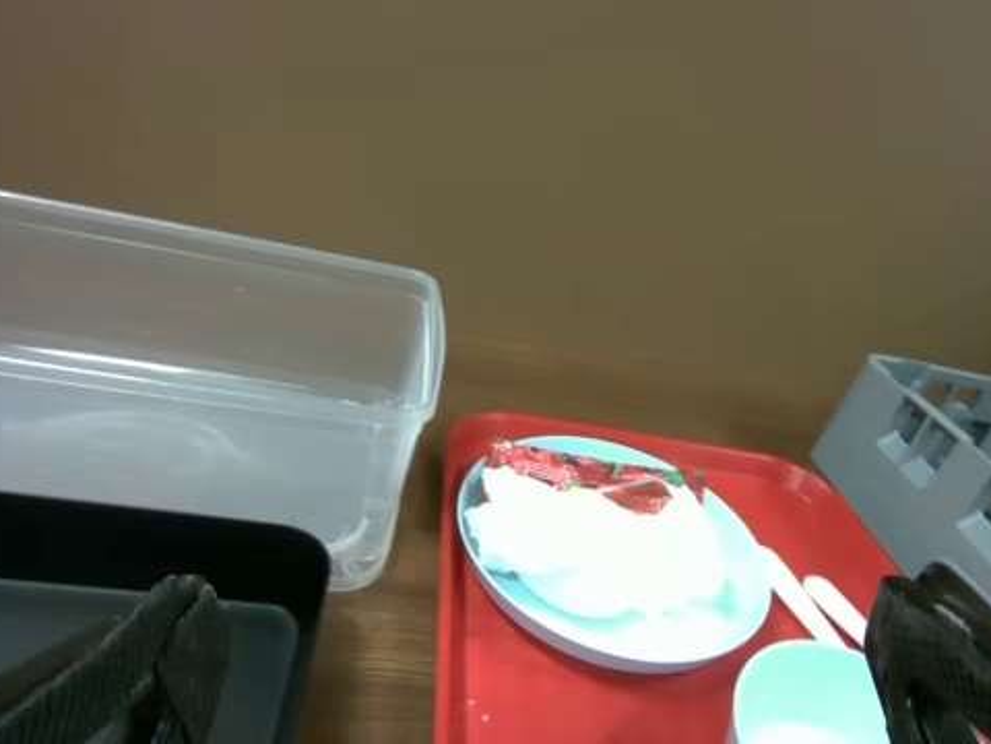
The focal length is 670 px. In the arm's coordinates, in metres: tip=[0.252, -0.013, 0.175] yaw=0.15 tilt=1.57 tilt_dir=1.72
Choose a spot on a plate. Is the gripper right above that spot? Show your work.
Plate: pixel (649, 643)
Going straight down, the gripper lands: below the image
Offset right in the image ≈ 0.101 m
Offset up in the image ≈ 0.174 m
Image right, in the arm's axes = (cos(yaw), sin(yaw)) = (cos(0.15), sin(0.15)) = (0.989, 0.149)
Image up, in the arm's axes = (-sin(yaw), cos(yaw)) = (-0.149, 0.989)
Move = offset right * image right + offset up * image up = 0.101 * (0.989, 0.149) + 0.174 * (-0.149, 0.989) = (0.074, 0.187) m
Goal = tip + move = (0.252, -0.013) + (0.074, 0.187) = (0.326, 0.174) m
Distance to move = sqrt(0.074^2 + 0.187^2) = 0.201 m
Lined up (within 0.02 m)? 0.201 >= 0.02, so no
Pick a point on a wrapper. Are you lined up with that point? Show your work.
Wrapper: pixel (589, 476)
Going straight down, the gripper lands: below the image
Offset right in the image ≈ 0.067 m
Offset up in the image ≈ 0.270 m
Image right, in the arm's axes = (cos(yaw), sin(yaw)) = (cos(0.15), sin(0.15)) = (0.989, 0.149)
Image up, in the arm's axes = (-sin(yaw), cos(yaw)) = (-0.149, 0.989)
Move = offset right * image right + offset up * image up = 0.067 * (0.989, 0.149) + 0.270 * (-0.149, 0.989) = (0.026, 0.277) m
Goal = tip + move = (0.252, -0.013) + (0.026, 0.277) = (0.278, 0.264) m
Distance to move = sqrt(0.026^2 + 0.277^2) = 0.278 m
Lined up (within 0.02 m)? 0.278 >= 0.02, so no
